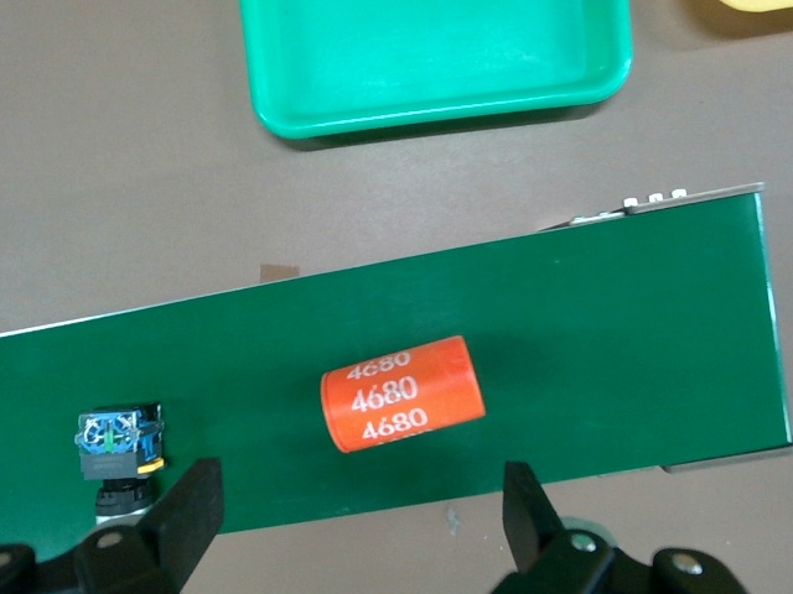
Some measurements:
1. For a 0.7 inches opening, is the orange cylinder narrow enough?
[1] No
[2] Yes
1
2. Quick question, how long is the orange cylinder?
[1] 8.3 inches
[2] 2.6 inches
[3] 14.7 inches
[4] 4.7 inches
2
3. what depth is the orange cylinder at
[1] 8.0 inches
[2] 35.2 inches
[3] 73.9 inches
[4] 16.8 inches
1
